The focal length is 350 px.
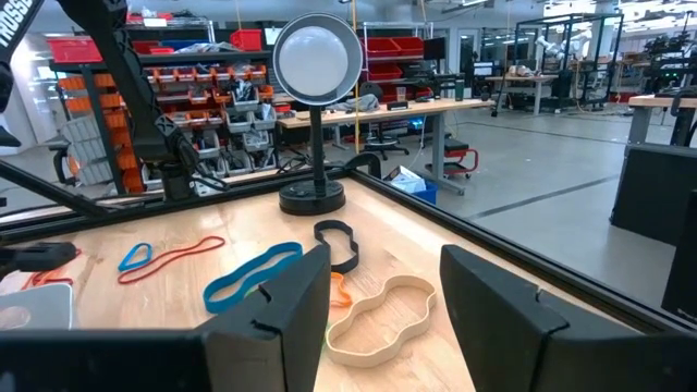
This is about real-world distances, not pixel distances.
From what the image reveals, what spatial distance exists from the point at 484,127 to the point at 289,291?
18.248ft

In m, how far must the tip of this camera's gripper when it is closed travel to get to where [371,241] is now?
0.412

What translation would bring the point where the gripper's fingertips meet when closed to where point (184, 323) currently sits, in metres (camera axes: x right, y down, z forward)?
(-0.184, 0.114, 0.260)

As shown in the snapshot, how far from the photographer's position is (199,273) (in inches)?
18.22

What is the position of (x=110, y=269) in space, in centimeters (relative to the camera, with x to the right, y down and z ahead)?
(-33.1, 9.9, 48.6)

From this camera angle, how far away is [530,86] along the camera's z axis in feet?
17.159

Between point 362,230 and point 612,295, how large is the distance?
0.322 metres

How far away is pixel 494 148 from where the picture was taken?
4130 mm

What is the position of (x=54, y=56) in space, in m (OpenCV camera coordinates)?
(-1.716, -0.822, 2.046)

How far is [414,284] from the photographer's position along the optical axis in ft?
1.311

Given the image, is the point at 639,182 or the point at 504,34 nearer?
the point at 639,182

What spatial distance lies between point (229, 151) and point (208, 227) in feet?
5.897

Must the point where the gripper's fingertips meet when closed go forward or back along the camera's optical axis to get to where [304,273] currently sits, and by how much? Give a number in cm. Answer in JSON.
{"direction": "back", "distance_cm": 2.6}

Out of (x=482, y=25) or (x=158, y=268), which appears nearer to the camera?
(x=158, y=268)

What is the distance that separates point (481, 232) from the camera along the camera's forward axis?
49.6 centimetres

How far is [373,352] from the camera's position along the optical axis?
1.035 feet

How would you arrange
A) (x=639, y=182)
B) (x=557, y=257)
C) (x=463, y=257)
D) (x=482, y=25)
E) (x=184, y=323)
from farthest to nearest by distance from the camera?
(x=482, y=25)
(x=639, y=182)
(x=557, y=257)
(x=184, y=323)
(x=463, y=257)

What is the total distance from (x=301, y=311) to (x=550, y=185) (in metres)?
3.280

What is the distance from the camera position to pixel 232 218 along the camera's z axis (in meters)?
0.638

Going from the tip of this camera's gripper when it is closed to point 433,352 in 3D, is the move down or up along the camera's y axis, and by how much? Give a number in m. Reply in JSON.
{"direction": "down", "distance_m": 0.118}

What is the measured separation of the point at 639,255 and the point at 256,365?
238.8 cm

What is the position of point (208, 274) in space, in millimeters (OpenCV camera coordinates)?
(-184, 100, 458)

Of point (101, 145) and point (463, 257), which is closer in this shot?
point (463, 257)

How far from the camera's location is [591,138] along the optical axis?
4.248 m

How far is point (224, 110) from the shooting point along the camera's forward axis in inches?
84.99

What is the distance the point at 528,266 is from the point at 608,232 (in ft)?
7.088

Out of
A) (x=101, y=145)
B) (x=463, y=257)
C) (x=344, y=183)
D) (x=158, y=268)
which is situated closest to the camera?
(x=463, y=257)
